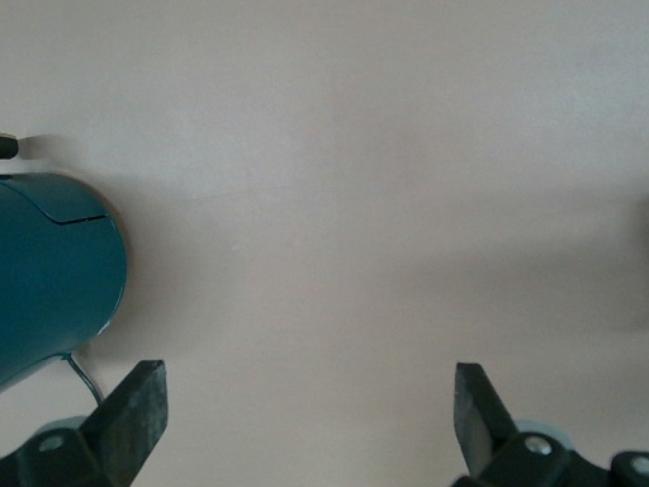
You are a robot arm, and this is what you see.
Query: Where does the large dark teal container at (28, 254) sit, left or right, with respect to the gripper?
Result: Hmm, left.
Query: Tell me how much farther the gripper must advance to line up with the large dark teal container at (28, 254).
Result: Looks like 28 cm.
